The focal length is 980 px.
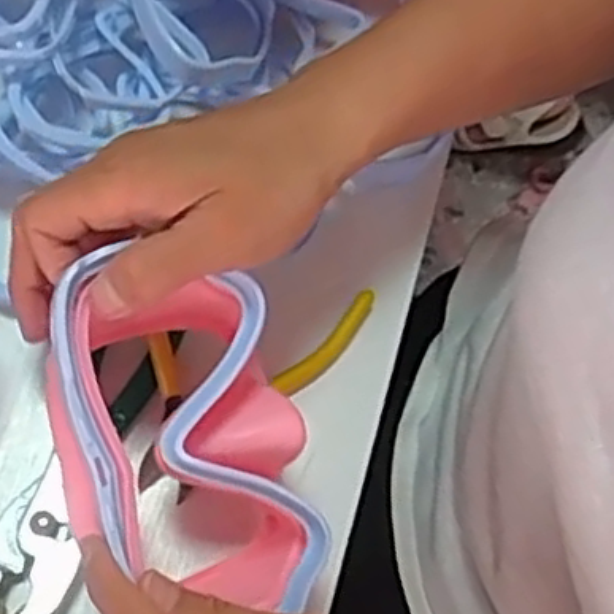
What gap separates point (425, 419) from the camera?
1.688 feet

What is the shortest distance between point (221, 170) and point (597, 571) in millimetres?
180

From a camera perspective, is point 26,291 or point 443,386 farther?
point 443,386

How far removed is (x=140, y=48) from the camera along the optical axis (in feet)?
1.501

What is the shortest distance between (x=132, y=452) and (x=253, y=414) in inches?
3.03

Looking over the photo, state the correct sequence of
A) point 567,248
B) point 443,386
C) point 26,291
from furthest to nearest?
1. point 443,386
2. point 26,291
3. point 567,248

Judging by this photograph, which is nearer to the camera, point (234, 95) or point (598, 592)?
point (598, 592)

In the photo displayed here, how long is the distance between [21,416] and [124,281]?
4.74 inches

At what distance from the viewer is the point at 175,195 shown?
0.332 metres

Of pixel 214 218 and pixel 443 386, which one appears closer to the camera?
pixel 214 218

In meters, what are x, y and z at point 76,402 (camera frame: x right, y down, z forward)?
(-0.078, 0.032, 0.327)

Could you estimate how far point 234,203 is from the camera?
33.2 centimetres

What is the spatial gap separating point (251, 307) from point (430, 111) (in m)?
0.097

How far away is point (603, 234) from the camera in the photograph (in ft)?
1.009

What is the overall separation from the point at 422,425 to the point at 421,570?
0.242 feet

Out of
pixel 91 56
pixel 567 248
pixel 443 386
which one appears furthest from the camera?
pixel 443 386

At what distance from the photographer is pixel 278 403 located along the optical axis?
0.367 meters

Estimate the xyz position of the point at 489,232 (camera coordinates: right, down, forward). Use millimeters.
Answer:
(93, -37, 537)

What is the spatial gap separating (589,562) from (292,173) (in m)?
0.162

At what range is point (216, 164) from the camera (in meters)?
0.333

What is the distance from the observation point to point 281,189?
341 millimetres

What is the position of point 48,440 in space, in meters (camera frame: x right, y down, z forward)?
(-0.111, 0.057, 0.410)

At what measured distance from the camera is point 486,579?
0.439m
